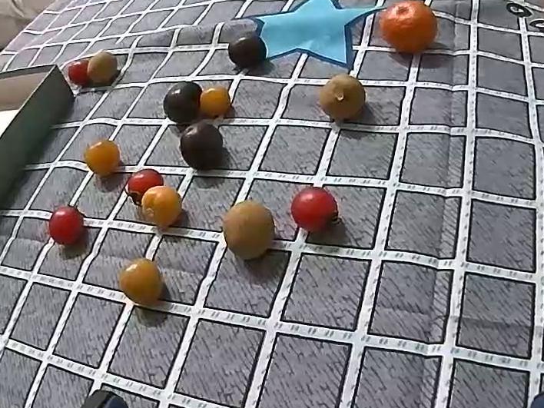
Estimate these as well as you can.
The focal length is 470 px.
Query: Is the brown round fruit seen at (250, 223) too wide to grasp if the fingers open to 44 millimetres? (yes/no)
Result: no
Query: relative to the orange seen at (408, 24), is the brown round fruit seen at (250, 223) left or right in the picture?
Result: left
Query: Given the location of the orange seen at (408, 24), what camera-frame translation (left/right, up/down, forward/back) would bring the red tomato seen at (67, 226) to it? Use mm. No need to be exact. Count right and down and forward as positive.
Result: (+203, -135, +38)
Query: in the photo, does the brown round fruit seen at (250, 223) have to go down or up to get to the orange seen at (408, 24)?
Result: up
